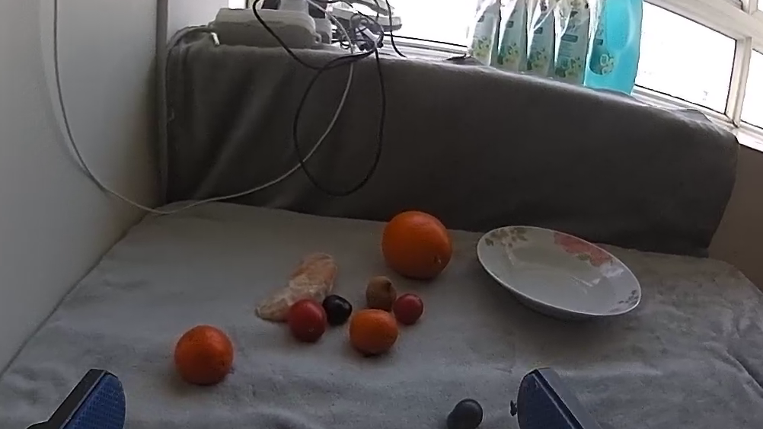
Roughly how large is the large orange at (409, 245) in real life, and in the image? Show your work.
Actual span: about 6.6 cm
Edge pixels: (381, 245), (451, 245)
Apparent span = 451 - 381 = 70 px
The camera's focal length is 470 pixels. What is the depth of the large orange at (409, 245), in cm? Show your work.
Distance from the camera = focal length * actual span / apparent span = 470 * 6.6 / 70 = 44.3 cm
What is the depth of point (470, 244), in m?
0.518
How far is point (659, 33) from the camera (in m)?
1.103
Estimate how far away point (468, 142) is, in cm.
53.1
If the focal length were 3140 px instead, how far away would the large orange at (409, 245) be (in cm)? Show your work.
Distance from the camera = focal length * actual span / apparent span = 3140 * 6.6 / 70 = 296.1 cm
